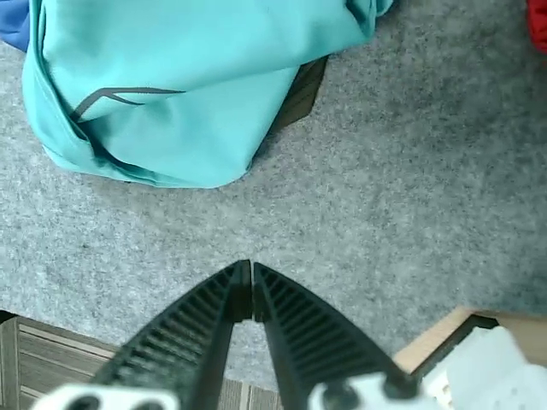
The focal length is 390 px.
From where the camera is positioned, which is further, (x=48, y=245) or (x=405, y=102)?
(x=48, y=245)

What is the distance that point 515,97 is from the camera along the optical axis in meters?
0.20

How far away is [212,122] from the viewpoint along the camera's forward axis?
8.40 inches

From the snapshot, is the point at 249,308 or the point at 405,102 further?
the point at 405,102

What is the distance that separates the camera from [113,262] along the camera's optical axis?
0.29 metres

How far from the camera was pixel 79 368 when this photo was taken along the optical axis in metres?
1.03

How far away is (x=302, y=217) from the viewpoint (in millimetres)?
245

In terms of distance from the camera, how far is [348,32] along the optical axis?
16.7 centimetres

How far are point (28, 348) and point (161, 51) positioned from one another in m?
1.17

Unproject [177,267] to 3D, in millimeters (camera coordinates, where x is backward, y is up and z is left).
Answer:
(-278, -48, 63)

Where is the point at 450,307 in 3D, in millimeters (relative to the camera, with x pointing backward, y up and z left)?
(-224, -61, -106)

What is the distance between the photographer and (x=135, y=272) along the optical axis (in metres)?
0.29

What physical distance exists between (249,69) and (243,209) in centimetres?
10.0

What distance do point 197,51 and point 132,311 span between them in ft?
0.67

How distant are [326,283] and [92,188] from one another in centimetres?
18.4

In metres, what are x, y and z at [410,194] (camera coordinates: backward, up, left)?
(-0.223, 0.004, -0.083)

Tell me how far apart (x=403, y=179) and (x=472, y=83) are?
0.199 feet

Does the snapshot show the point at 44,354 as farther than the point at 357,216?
Yes

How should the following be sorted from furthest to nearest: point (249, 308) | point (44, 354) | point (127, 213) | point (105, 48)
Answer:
point (44, 354) → point (127, 213) → point (105, 48) → point (249, 308)

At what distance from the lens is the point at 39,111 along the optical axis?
8.72 inches

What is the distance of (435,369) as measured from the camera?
0.23 m

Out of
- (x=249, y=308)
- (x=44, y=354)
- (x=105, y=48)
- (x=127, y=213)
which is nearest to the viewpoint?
(x=249, y=308)
